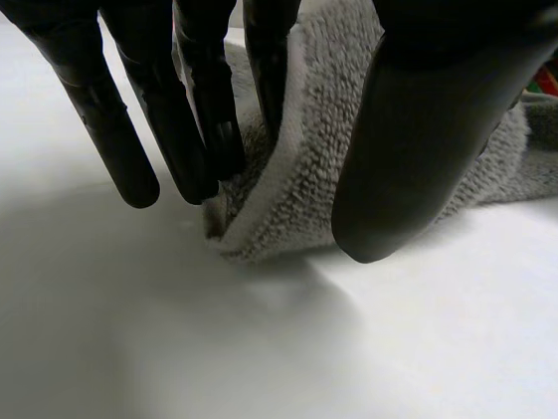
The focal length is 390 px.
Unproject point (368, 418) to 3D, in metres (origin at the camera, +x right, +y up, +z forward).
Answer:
(0.035, -0.082, 0.150)

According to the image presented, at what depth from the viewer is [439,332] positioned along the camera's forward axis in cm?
19.1

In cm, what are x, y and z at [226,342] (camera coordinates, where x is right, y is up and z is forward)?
(-2.3, -5.7, 16.4)

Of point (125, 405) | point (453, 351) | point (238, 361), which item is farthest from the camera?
point (453, 351)

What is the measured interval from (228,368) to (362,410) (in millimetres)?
56

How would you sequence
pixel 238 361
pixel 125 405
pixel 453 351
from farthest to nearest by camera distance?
pixel 453 351 → pixel 238 361 → pixel 125 405

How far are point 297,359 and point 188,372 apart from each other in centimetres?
4.6

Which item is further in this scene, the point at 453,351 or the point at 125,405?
the point at 453,351

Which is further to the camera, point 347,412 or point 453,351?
point 453,351

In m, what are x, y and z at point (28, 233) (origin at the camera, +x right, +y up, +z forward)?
(-0.126, -0.012, 0.191)

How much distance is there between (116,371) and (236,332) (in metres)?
0.05

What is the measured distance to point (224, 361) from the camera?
15.7cm

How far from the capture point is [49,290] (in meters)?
0.17

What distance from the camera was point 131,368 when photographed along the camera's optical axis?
0.15 metres

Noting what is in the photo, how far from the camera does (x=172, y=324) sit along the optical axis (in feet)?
0.54

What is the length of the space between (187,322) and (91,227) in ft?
0.26

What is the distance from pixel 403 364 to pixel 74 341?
0.14 meters

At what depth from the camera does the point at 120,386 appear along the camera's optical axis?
0.14 metres

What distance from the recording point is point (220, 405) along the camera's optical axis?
14.3 cm

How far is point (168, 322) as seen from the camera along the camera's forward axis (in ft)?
0.55

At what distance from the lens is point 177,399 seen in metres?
0.14

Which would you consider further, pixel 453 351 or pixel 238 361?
pixel 453 351

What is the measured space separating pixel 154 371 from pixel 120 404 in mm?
16
